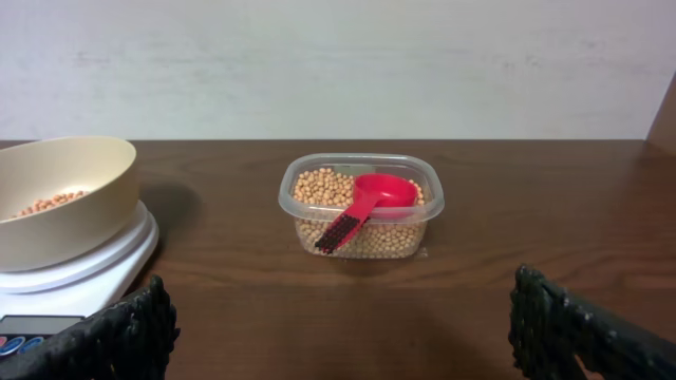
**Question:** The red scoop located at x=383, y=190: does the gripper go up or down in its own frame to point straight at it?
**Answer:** Shift down.

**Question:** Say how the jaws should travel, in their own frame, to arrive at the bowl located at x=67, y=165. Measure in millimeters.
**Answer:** Shift 296mm left, 61mm down and 275mm forward.

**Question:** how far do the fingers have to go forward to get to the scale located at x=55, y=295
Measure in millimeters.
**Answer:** Approx. 151mm.

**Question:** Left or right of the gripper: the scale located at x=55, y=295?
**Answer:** Should be left.

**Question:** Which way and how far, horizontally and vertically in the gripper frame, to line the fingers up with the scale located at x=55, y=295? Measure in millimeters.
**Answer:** The gripper should go 238mm left and 131mm down.

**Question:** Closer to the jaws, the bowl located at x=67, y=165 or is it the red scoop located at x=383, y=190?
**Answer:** The red scoop — that one's closer.

